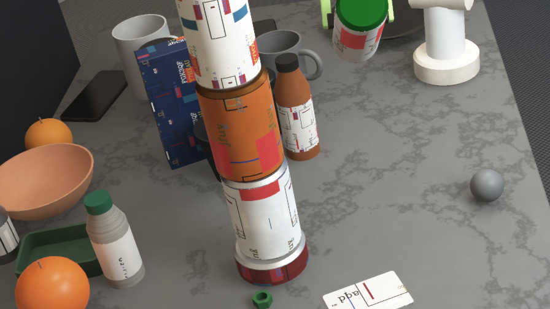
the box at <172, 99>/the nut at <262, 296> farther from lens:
The box
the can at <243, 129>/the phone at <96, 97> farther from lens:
The phone
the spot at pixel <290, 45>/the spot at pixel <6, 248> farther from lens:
The spot at pixel <290, 45>
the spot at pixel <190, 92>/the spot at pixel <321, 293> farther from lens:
The spot at pixel <190, 92>
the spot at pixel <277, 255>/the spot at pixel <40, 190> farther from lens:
The spot at pixel <40, 190>
